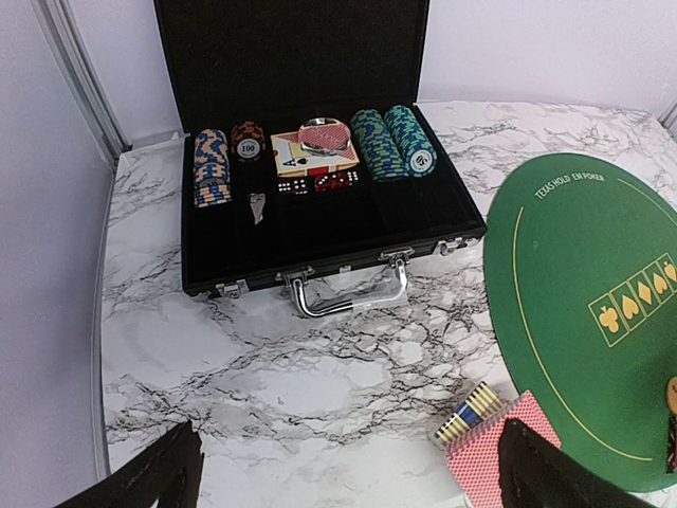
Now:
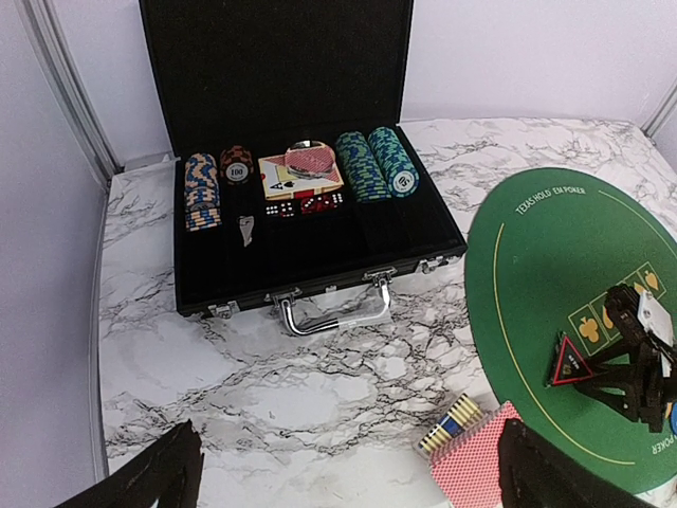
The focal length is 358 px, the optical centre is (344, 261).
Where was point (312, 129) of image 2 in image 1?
[327, 106]
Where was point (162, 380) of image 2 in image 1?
[166, 362]
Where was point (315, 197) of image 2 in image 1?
[330, 174]
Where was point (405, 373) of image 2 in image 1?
[422, 358]
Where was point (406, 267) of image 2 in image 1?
[424, 247]
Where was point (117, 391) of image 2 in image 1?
[119, 373]
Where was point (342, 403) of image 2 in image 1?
[355, 389]
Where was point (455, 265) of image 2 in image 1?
[474, 247]
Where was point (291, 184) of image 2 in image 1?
[304, 161]
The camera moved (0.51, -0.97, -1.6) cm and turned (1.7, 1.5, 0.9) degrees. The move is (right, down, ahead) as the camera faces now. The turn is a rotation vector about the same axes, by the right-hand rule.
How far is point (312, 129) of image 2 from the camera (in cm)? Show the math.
In image 1: (327, 106)
Lens distortion: too large to triangulate
Depth by eye ≈ 42.2 cm
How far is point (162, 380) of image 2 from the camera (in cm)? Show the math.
In image 1: (166, 362)
Lens distortion: too large to triangulate
Depth by eye ≈ 29.8 cm
